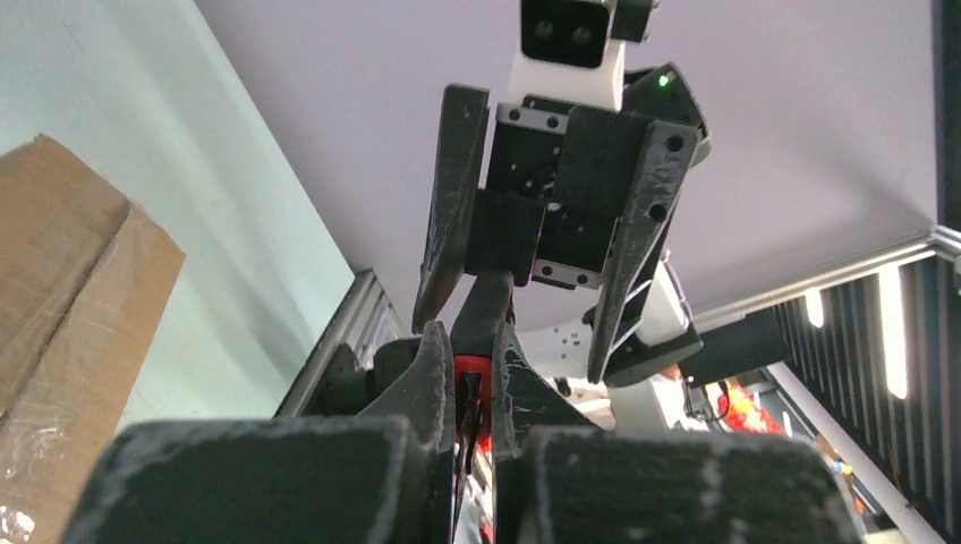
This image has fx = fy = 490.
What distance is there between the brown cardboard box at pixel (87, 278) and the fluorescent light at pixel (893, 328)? Roughly 3883 millimeters.
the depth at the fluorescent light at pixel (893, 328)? Roughly 2981 millimeters.
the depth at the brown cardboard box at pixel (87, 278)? Roughly 235 millimeters.
